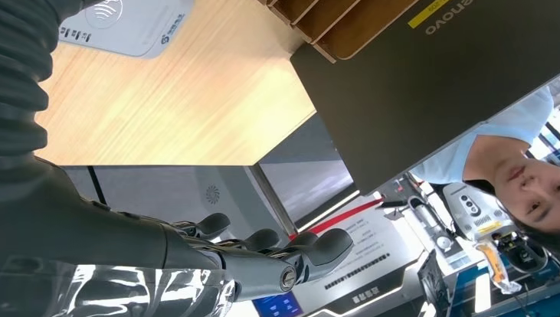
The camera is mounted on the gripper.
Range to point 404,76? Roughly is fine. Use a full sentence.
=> The estimated depth of point 404,76 from the camera is 36 cm.
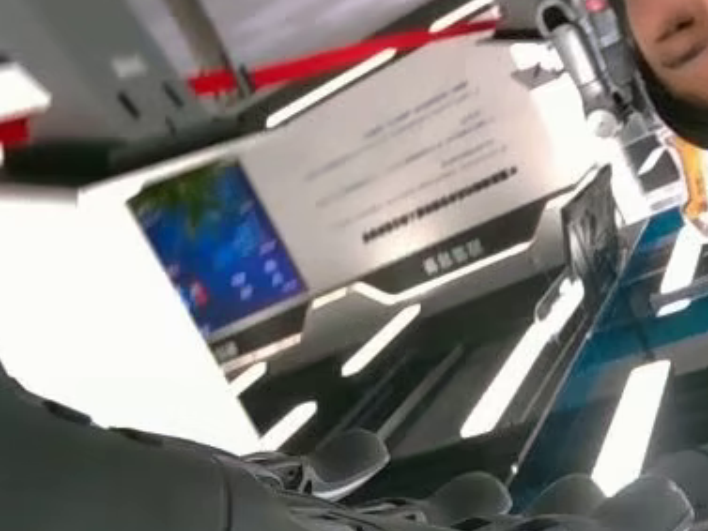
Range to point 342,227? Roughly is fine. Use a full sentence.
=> The estimated depth of point 342,227 from the camera is 578 cm.
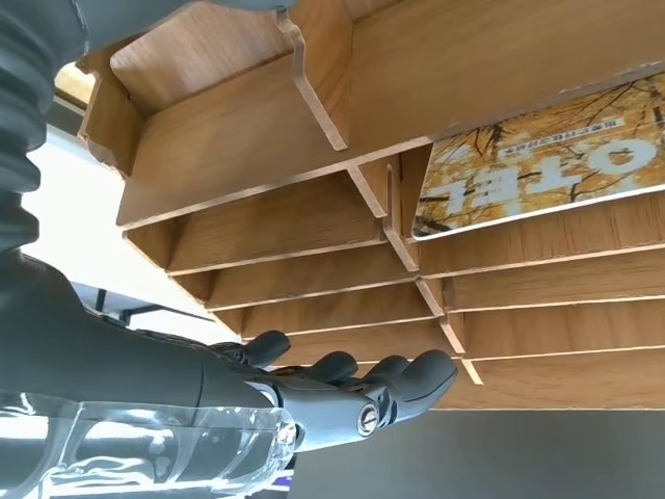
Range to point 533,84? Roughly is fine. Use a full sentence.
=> The estimated depth of point 533,84 from the camera is 10 cm.
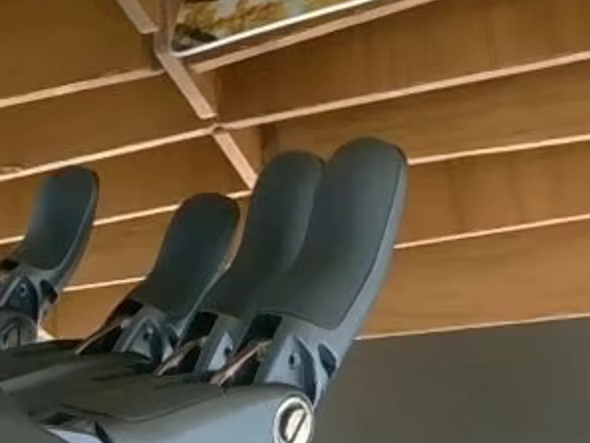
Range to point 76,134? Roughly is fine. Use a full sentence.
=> The estimated depth of point 76,134 from the camera is 20 cm.
